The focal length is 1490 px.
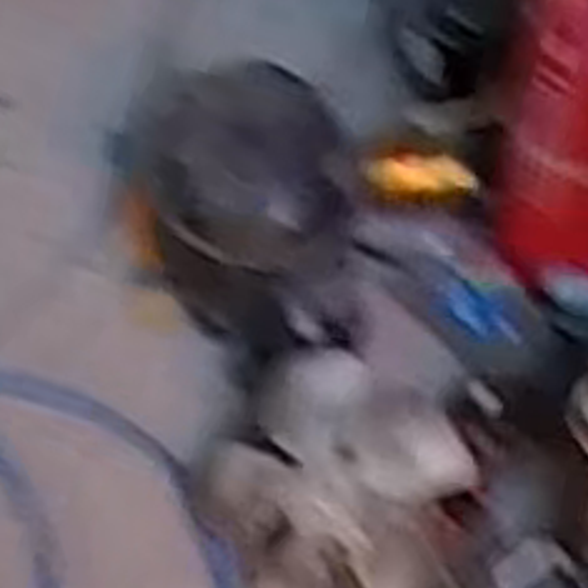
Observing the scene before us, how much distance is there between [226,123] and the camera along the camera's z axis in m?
1.068

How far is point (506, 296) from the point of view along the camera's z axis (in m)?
1.145

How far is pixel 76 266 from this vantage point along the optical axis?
48.51 inches

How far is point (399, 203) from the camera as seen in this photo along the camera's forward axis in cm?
125.4

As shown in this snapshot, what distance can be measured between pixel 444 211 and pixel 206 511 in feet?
1.191

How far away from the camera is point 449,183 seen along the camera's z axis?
1234 mm

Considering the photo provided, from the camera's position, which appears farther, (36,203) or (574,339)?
(36,203)

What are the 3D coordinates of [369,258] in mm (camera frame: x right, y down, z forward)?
(56, -26, 1117)

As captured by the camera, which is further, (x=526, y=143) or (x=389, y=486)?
(x=526, y=143)

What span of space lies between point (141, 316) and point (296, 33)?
1.700 feet

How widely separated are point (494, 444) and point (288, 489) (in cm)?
17.4

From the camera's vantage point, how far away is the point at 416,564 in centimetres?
93.3

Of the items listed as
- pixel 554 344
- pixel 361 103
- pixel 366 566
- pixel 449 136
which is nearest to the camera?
pixel 366 566

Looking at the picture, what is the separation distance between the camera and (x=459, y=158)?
1.219 meters

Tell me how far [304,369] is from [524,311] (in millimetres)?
226

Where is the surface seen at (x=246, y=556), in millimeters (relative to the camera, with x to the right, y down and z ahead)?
(-31, 174, 980)

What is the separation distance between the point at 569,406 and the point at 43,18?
2.221ft

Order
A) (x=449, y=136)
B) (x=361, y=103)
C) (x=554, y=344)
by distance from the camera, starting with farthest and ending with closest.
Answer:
(x=361, y=103), (x=449, y=136), (x=554, y=344)

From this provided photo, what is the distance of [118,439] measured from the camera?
3.528ft

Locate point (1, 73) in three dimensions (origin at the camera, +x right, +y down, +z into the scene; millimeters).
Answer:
(-264, -198, 1350)

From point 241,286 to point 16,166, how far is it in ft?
0.930

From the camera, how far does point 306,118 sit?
1073 mm

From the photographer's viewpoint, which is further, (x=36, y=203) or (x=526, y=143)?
(x=36, y=203)
